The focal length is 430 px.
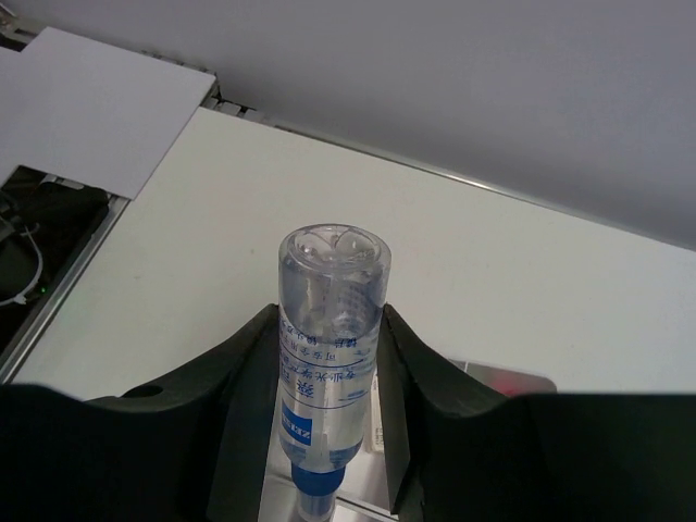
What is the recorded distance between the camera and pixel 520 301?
41.1 centimetres

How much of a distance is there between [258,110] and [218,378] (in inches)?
19.84

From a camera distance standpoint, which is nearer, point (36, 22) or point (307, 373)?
point (307, 373)

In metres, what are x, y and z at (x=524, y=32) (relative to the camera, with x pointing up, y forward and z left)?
(0.202, 0.362, -0.152)

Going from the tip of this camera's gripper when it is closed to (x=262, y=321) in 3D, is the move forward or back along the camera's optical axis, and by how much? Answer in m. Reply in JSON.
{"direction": "back", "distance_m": 0.023}

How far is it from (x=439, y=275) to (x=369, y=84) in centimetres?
21.8

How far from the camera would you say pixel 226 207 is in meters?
0.428

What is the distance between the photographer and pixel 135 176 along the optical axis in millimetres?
432

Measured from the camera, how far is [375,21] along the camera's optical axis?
39.4 centimetres

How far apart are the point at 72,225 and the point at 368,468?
34.0 centimetres

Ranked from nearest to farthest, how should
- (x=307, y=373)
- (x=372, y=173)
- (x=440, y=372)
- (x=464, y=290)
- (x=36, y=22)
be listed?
1. (x=440, y=372)
2. (x=307, y=373)
3. (x=464, y=290)
4. (x=372, y=173)
5. (x=36, y=22)

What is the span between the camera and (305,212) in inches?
17.07

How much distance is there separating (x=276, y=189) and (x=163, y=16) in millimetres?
232

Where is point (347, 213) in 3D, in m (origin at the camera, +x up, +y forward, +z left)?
(0.055, 0.438, 0.001)

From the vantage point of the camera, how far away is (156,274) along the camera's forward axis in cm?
38.9

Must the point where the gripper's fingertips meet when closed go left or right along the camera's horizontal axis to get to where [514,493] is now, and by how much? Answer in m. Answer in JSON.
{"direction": "right", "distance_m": 0.021}

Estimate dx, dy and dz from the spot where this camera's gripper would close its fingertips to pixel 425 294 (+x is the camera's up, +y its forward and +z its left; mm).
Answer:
(-9, 255, -80)

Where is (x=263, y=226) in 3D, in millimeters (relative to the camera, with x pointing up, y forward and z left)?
(40, 422, 84)

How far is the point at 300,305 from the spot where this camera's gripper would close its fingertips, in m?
0.022

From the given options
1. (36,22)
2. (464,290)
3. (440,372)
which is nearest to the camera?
(440,372)

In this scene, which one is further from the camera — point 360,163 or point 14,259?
point 360,163

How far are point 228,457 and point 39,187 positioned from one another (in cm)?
45.7

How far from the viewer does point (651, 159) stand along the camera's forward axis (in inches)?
16.90

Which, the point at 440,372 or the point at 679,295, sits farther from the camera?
the point at 679,295

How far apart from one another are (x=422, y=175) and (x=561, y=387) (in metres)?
0.253

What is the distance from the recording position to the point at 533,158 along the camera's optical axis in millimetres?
472

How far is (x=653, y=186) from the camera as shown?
45.7 cm
